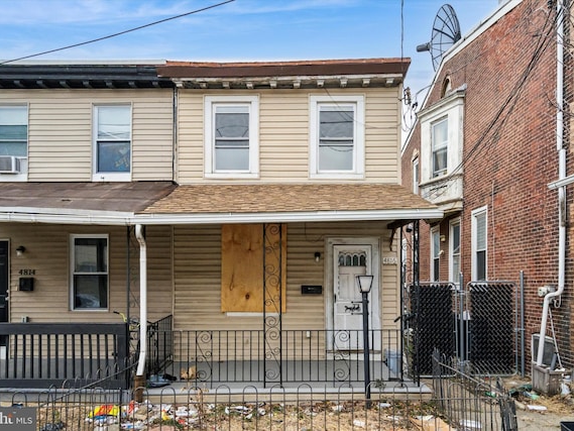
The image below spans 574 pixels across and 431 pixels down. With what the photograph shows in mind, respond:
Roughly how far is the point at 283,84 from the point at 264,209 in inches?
119

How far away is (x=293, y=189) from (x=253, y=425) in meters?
4.28

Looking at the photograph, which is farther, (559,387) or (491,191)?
(491,191)

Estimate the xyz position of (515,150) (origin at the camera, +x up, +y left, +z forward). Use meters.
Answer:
(1.36, -4.82, 10.29)

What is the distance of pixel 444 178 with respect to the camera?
13.6 meters

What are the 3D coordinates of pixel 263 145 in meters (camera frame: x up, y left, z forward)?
(1.37, 0.45, 9.60)

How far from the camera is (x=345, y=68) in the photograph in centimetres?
917

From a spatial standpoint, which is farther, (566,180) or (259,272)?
(259,272)

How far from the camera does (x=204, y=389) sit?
24.5 ft

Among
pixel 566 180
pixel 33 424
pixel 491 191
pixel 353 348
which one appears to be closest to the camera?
pixel 33 424

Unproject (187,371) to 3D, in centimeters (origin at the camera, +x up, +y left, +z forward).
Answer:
(-265, 169, 830)

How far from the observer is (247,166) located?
9.68 metres

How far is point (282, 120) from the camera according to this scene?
31.5 ft

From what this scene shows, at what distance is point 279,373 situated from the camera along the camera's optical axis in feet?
25.7

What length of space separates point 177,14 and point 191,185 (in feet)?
10.3

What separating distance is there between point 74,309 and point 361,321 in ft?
18.2

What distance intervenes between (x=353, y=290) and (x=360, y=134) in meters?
3.02

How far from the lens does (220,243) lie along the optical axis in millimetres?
9523

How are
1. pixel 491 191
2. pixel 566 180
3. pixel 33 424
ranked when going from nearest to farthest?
pixel 33 424 < pixel 566 180 < pixel 491 191

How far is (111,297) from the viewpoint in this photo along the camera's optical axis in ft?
31.2

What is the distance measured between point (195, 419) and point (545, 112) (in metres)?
7.98

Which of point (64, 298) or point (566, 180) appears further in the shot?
point (64, 298)

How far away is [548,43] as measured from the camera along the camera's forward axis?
8975mm
